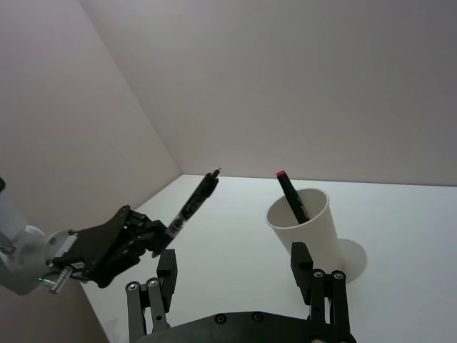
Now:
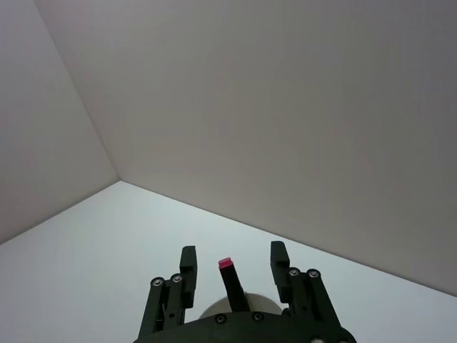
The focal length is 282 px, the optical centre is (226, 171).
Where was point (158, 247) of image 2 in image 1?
[227, 207]
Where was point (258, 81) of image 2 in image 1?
[283, 64]
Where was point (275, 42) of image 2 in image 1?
[290, 35]
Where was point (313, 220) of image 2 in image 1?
[341, 159]
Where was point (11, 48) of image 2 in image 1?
[96, 83]
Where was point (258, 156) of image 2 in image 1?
[292, 120]
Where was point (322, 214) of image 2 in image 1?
[347, 152]
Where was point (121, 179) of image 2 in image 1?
[183, 173]
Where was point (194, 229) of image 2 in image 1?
[251, 191]
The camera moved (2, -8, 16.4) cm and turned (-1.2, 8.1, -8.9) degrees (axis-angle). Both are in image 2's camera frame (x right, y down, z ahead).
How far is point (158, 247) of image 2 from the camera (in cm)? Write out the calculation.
Same point in image 1: (227, 207)
Lens distortion: small
With the camera's turn undone = (227, 207) rotated by (1.2, -8.1, 8.9) degrees = (182, 198)
Disparity in y = 198 - 247 = -49 px
Pixels from centre = 198 - 171 = 27 px
Depth = (focal length * move down - pixels from centre * move ahead) / disparity = (282 * (-8) - 27 * 16.4) / (-49) = (-2256 - 442.8) / (-49) = -2698.8 / (-49) = 55.1 cm
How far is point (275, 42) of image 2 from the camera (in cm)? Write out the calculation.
Same point in image 1: (290, 35)
Lens distortion: small
With the camera's turn undone = (290, 35) rotated by (1.2, -8.1, 8.9) degrees = (270, 40)
Disparity in x = 270 - 275 = -5 px, too small to triangulate
Estimated depth ~ 32.3 cm
